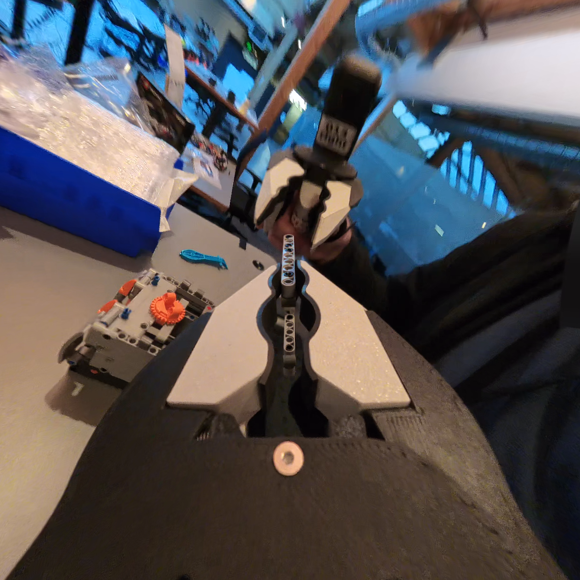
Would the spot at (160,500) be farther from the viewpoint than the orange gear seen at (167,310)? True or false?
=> false
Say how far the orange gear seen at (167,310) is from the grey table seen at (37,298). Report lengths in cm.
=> About 15.7 cm, straight-line.
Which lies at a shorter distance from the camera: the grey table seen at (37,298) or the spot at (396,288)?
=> I'd say the grey table seen at (37,298).
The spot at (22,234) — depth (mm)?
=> Maybe 282 mm.
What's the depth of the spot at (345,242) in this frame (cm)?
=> 30.5 cm, roughly.
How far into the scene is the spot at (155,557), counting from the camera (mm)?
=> It's 38 mm away.
